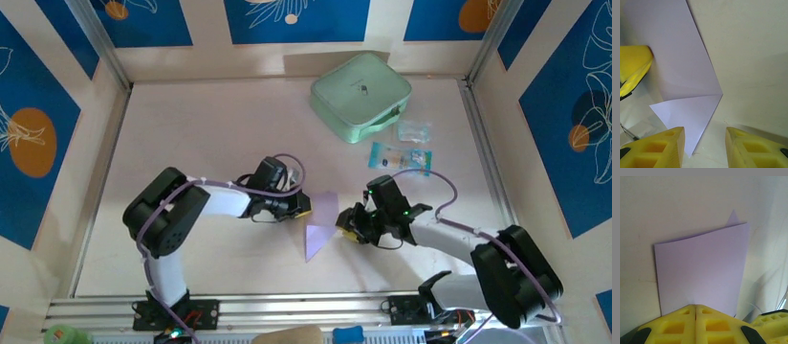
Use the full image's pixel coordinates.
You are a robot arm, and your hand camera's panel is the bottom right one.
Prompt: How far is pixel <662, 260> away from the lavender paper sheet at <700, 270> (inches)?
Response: Straight line: 1.3 in.

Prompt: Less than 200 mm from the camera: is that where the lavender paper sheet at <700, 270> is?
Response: Yes

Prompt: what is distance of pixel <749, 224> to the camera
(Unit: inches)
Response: It's about 5.3 in away.

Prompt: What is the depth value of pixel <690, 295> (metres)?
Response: That's 0.092 m.

